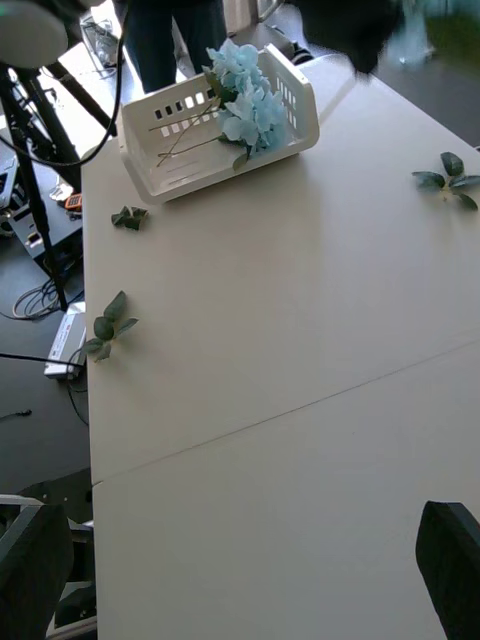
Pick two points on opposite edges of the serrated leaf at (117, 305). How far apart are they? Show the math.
True span ≈ 4.5 cm
Endpoints: (108, 318), (125, 297)
Span in pixels = √((125 − 108)² + (318 − 297)²) = 27 px
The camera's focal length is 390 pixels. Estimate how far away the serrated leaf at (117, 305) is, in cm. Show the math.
Depth = focal length × true span / span in pixels = 390 × 4.5 / 27 = 65.0 cm
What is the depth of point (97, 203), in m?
0.86
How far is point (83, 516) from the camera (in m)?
1.16
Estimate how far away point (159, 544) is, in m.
0.42
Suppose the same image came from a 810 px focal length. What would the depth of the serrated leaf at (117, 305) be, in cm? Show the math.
Depth = focal length × true span / span in pixels = 810 × 4.5 / 27 = 135.0 cm
